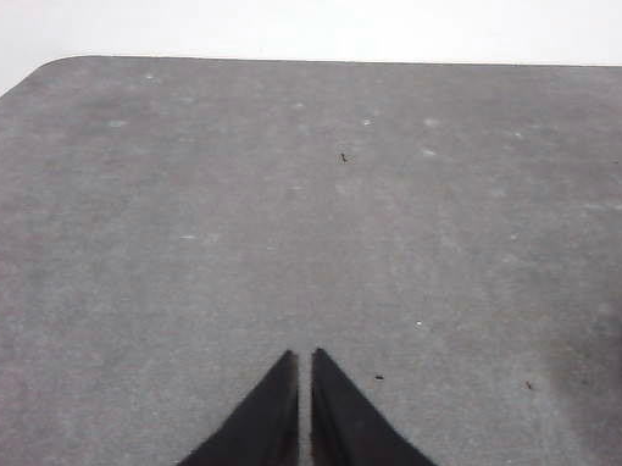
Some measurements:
Q: whats closer to the camera the point at (479, 319) or the point at (334, 131)
A: the point at (479, 319)
Q: closer one? the point at (310, 71) / the point at (564, 303)
A: the point at (564, 303)
Q: How far away does the point at (395, 337) sit from the point where this was shot?
A: 29.6 centimeters
Q: Camera distance of the point at (15, 327)?
A: 29.2 centimeters
Q: In the actual world, the point at (564, 303) is how far from the point at (334, 131)?
A: 27.2 centimeters
